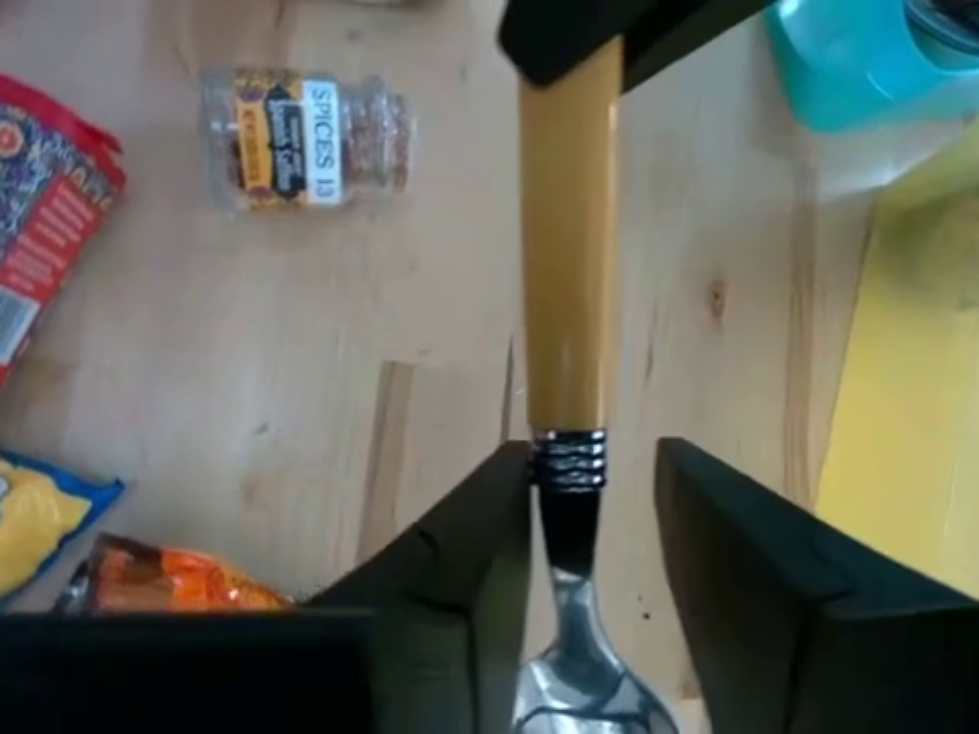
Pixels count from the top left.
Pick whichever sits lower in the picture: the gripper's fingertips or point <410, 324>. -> The gripper's fingertips
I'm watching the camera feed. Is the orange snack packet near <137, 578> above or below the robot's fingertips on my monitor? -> Below
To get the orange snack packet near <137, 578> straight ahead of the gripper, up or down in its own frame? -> Down
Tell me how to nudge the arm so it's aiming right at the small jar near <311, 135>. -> Left: 0.076 m, then up: 0.051 m
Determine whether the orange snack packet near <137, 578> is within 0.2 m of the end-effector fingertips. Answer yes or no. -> Yes
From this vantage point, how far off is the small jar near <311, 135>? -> About 0.185 m
